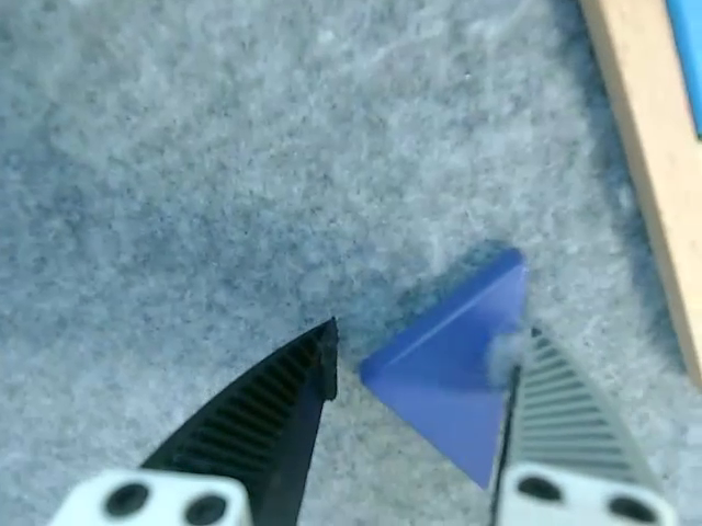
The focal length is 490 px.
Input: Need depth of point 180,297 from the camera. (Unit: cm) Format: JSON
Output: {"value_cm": 12.0}
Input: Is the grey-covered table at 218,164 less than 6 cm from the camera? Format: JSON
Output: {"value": false}
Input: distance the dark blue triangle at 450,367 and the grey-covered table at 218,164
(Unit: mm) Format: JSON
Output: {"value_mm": 68}
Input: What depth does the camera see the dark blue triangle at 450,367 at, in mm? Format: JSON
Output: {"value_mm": 112}
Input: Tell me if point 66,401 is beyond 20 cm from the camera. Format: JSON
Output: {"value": false}
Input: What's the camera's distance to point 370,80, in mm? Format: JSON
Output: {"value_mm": 98}
